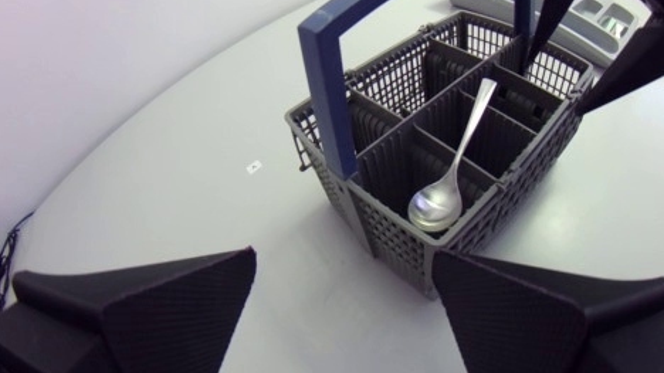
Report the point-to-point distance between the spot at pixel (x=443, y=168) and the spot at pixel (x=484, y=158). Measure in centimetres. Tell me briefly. approx 5.6 centimetres
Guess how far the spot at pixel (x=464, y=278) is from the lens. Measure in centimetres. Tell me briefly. Approximately 8.2 centimetres.
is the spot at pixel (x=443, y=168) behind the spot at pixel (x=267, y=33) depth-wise no
